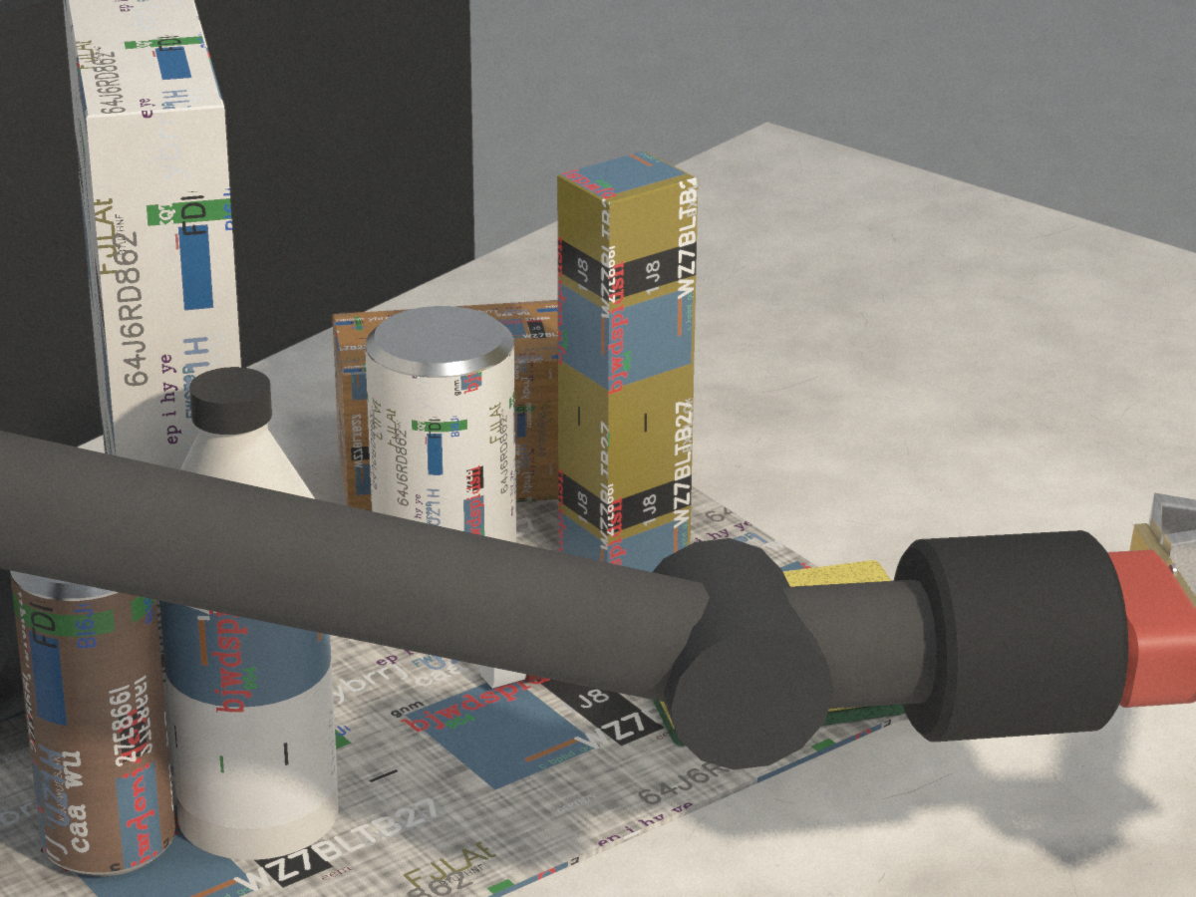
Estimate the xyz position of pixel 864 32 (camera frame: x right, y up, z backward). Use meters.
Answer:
(0.353, 0.551, -3.731)

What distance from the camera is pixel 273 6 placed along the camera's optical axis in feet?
5.949

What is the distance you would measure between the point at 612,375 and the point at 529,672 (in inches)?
11.06

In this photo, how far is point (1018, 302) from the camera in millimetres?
1573

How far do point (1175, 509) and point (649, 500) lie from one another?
0.902ft

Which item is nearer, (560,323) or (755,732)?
(755,732)

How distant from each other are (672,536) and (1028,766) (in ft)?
0.701

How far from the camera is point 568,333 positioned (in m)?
1.258

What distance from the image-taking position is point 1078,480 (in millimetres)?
1393

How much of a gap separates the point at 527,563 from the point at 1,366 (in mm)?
833

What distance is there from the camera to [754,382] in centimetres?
148.6

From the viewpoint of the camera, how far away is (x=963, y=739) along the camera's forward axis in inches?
40.33

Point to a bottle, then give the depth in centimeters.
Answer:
(247, 670), 107.2 centimeters

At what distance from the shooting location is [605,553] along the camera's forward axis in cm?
128.5

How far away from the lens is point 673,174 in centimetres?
122.8

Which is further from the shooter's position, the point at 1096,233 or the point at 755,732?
the point at 1096,233

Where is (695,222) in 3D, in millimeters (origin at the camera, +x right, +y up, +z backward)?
(43, 99, -1235)

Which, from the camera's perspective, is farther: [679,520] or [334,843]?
[679,520]
